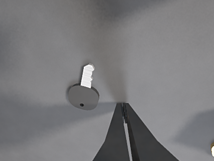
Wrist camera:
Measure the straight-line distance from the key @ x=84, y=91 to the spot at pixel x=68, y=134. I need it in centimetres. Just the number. 7.3
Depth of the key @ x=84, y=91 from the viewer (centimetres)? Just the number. 14.2
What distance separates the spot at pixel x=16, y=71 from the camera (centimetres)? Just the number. 14.5
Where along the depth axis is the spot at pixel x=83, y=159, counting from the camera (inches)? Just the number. 8.3
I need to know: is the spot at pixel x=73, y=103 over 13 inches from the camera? no
